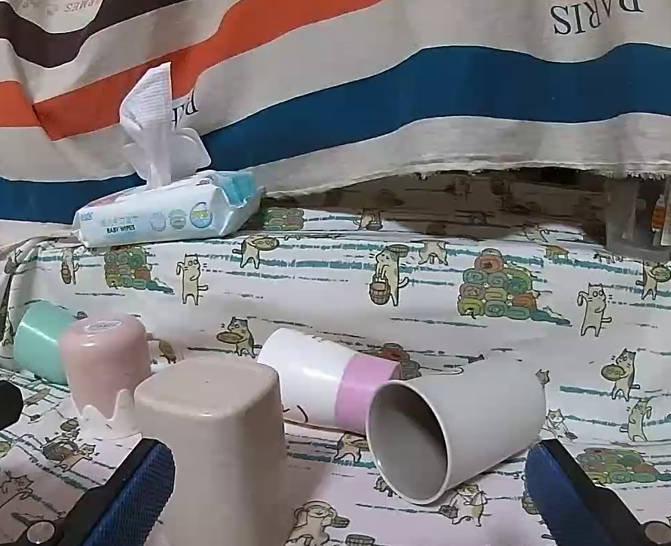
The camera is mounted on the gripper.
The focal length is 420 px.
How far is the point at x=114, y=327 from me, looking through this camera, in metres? I'd estimate 0.327 metres.
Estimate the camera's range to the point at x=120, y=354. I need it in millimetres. About 313 millimetres.
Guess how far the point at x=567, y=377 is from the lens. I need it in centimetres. Approximately 36.7 centimetres.
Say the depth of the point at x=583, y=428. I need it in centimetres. Maybe 34.8 centimetres.
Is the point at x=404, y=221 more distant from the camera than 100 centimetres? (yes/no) no
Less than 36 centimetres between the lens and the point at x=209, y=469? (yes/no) yes
